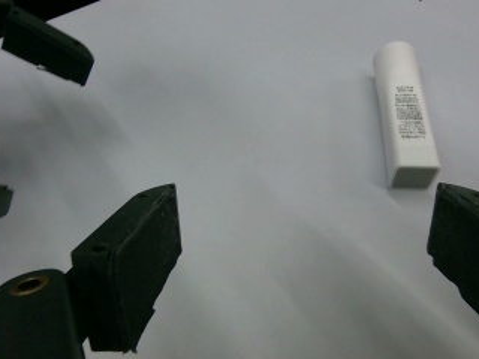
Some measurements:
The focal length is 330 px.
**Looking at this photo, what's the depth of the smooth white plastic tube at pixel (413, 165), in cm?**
14.3

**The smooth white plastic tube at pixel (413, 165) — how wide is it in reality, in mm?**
21

